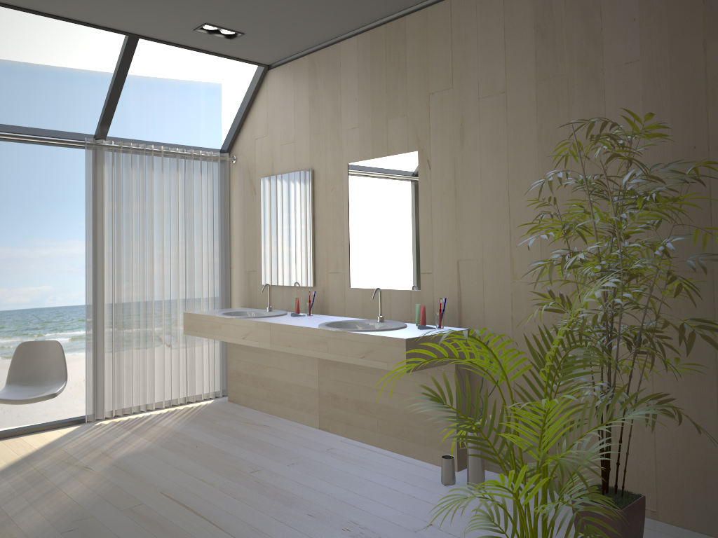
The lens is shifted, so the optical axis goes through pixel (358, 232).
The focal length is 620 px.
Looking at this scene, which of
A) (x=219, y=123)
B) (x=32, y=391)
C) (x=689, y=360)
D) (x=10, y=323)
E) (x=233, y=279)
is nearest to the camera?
(x=689, y=360)

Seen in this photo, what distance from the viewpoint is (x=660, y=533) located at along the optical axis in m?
2.64

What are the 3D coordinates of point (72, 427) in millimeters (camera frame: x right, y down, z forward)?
(-2061, 1411, 4466)

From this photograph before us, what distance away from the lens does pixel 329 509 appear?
295cm

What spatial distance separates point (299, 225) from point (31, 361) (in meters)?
2.03

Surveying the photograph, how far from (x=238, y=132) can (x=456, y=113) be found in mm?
2353

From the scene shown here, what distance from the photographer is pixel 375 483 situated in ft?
10.7

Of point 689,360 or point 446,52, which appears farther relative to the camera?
point 446,52

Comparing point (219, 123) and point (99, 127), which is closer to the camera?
point (99, 127)

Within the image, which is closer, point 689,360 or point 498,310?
point 689,360

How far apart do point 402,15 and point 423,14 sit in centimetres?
18

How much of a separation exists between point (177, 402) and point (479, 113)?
328cm

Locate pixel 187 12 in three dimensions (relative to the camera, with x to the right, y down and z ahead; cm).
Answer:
(-108, -138, 392)

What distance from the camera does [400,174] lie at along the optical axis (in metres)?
3.96

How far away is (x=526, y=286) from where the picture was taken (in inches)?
129

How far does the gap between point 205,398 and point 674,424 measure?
11.9 ft

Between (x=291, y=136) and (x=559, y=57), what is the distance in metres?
2.27

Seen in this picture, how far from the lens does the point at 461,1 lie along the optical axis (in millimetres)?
3610

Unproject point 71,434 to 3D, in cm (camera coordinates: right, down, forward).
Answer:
(-199, 140, 429)

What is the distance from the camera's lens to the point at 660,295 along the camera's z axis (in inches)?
109

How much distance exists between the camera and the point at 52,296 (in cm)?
1365

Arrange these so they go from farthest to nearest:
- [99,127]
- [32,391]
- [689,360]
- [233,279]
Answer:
1. [233,279]
2. [99,127]
3. [32,391]
4. [689,360]

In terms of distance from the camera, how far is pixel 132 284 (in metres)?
4.79
